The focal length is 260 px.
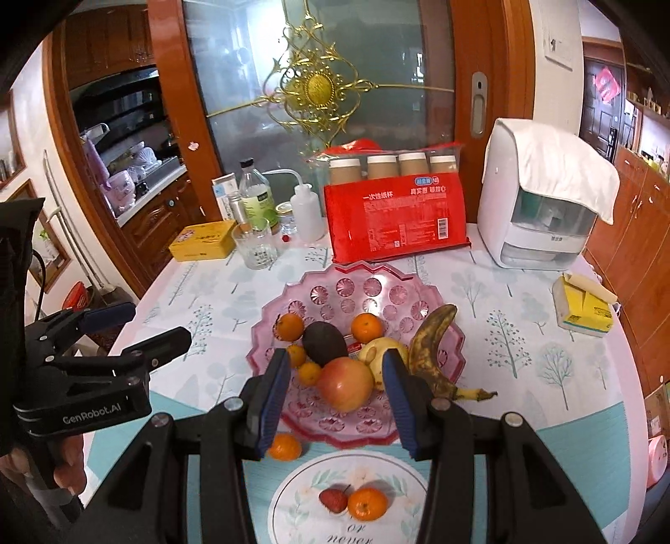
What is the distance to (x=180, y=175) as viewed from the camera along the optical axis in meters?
1.355

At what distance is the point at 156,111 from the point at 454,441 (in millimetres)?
2580

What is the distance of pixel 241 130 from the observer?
1.749ft

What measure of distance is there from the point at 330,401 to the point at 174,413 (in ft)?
0.879

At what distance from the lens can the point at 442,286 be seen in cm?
44.4

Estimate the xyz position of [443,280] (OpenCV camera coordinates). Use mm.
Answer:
(202, -15, 454)

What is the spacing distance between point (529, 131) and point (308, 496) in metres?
0.617

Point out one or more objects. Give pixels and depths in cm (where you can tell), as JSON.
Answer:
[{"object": "yellow tin", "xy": [203, 240], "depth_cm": 56.3}, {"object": "white plate", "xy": [302, 493], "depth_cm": 23.6}, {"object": "clear glass", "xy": [255, 247]}, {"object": "dark avocado", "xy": [322, 342], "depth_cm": 32.7}, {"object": "red apple", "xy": [345, 384], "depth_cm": 26.5}, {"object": "strawberry", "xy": [333, 500], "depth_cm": 20.8}]

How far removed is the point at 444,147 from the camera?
16.48 inches

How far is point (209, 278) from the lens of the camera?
0.533 m

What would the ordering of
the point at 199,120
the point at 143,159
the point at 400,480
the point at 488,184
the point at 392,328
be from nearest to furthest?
the point at 400,480 → the point at 392,328 → the point at 488,184 → the point at 199,120 → the point at 143,159

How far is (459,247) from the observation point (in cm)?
51.2

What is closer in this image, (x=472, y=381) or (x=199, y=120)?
(x=472, y=381)

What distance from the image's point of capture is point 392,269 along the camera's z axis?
1.275 feet

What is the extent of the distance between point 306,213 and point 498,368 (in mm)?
472

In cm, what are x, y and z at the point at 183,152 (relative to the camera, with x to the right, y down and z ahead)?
(-44.0, -38.8, 56.3)

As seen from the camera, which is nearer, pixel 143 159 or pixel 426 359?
pixel 426 359

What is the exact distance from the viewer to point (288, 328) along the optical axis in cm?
33.5
